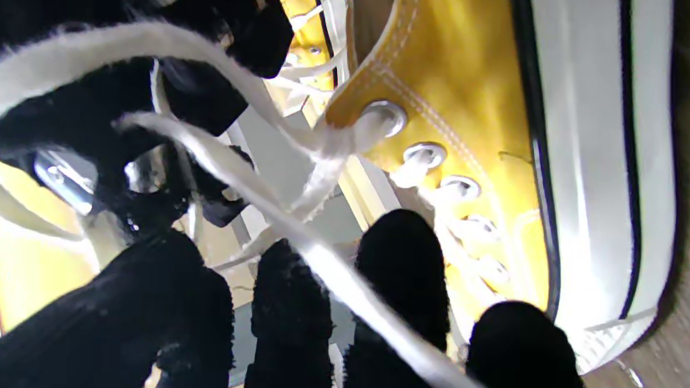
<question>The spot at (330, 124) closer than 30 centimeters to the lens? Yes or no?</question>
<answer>Yes.</answer>
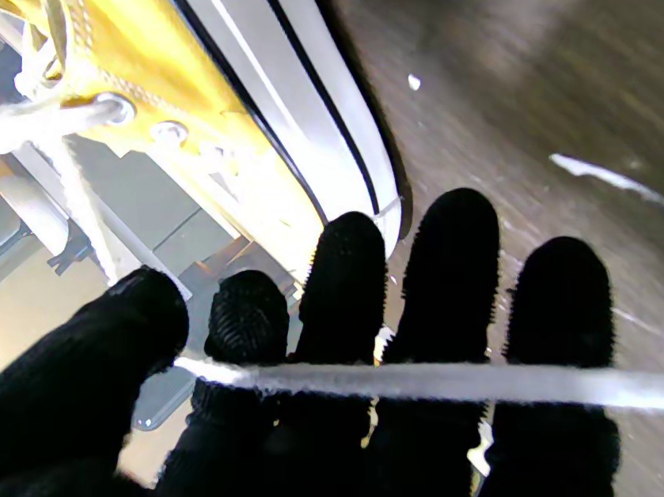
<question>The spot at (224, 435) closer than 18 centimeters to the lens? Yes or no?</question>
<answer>Yes.</answer>
